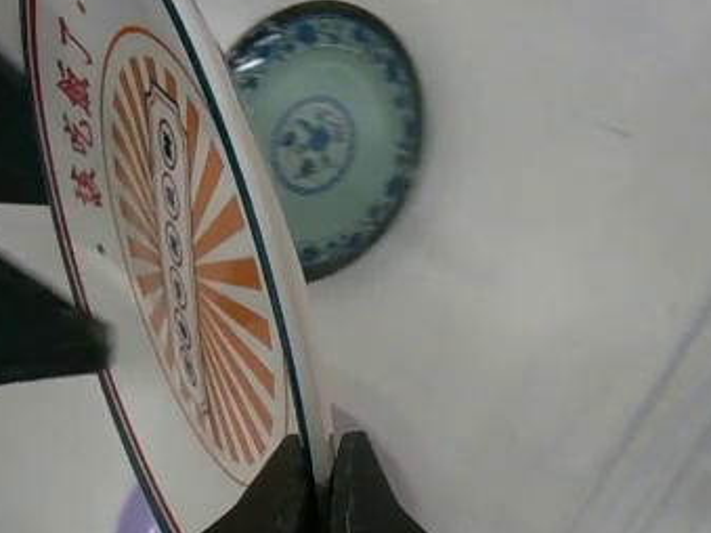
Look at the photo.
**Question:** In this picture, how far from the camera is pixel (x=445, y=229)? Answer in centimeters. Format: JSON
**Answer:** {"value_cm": 41.0}

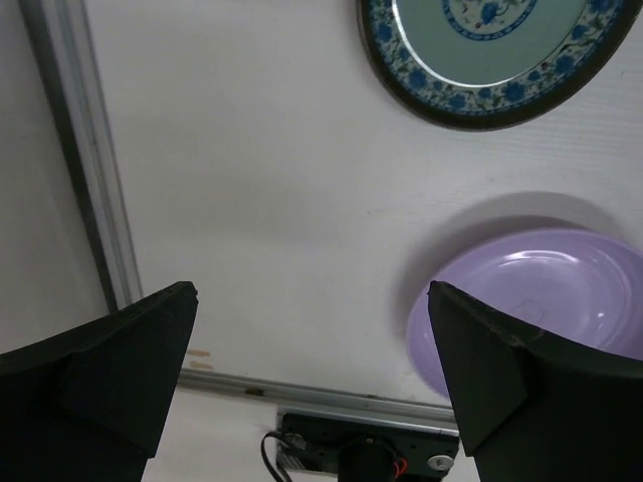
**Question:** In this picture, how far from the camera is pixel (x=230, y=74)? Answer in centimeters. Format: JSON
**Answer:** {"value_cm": 26.0}

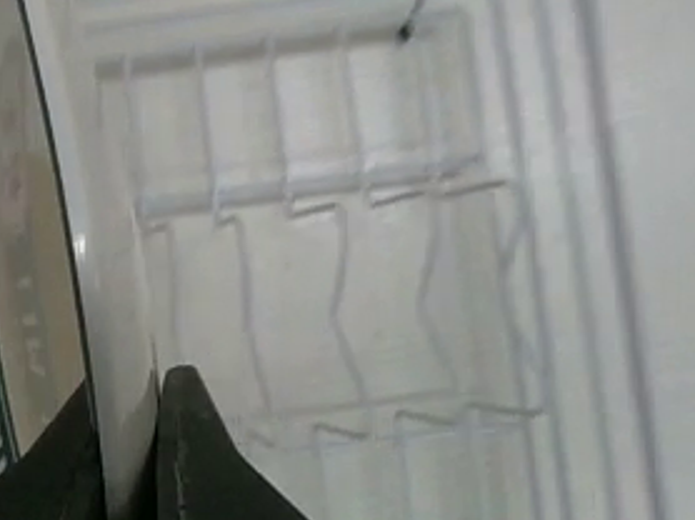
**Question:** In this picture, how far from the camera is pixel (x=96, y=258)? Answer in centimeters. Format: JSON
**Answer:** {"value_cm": 11.7}

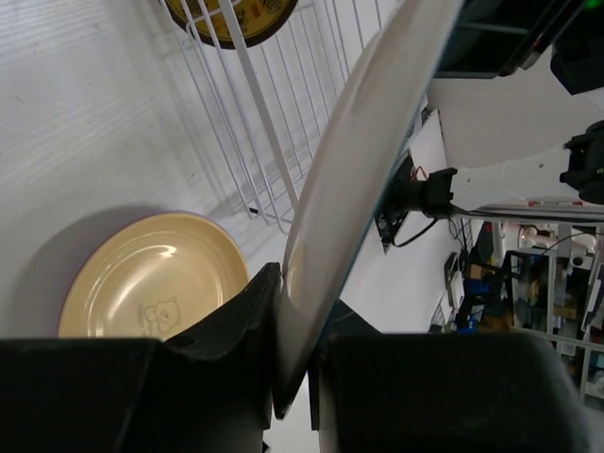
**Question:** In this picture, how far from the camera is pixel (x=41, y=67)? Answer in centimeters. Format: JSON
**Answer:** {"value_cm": 27.1}

